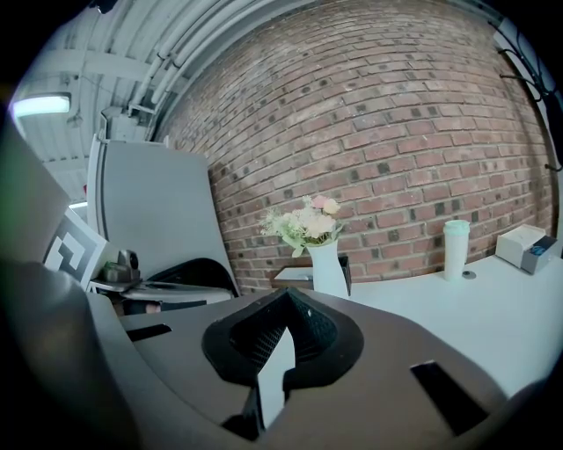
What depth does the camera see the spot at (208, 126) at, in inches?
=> The camera is 26.2 inches from the spot at (208, 126).
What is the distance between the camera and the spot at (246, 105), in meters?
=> Its depth is about 0.531 meters.
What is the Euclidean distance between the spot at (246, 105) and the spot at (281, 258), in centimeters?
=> ~78.7 centimeters
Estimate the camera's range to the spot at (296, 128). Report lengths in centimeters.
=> Its depth is about 46.2 centimeters.
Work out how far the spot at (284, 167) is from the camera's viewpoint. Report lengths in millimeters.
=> About 512 millimeters.
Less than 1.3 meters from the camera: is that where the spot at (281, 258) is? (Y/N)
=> Y.
